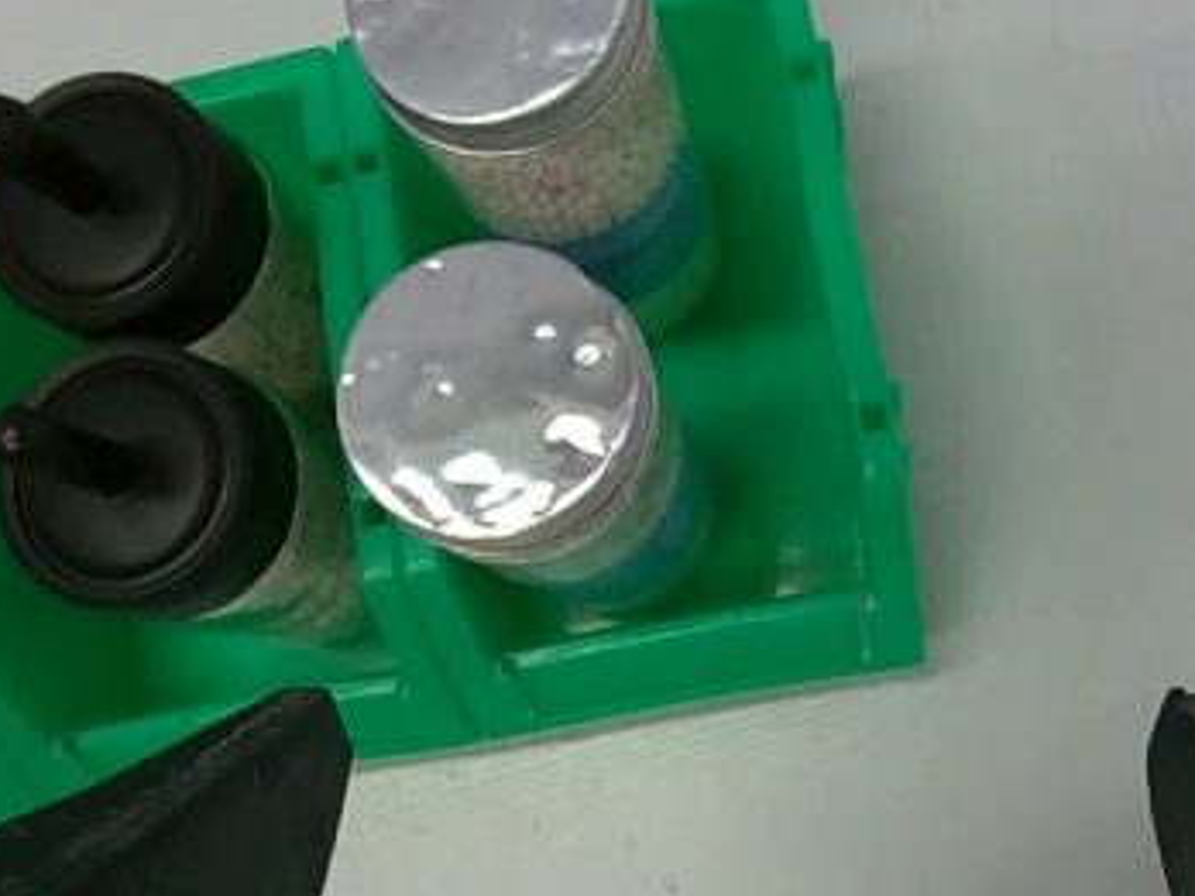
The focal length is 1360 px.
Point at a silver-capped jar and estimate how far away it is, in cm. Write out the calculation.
Pixel: (499, 15)
Edges: (433, 157), (658, 45)
Apparent span = √((658 − 433)² + (157 − 45)²) = 251 px
Physical span ≈ 5.0 cm
Depth = focal length × physical span ÷ apparent span = 1360 × 5.0 ÷ 251 = 27.1 cm
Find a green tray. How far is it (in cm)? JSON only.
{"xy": [49, 695], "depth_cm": 35.6}
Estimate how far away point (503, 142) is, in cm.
26.3
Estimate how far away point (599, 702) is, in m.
0.355
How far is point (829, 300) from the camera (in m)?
0.318
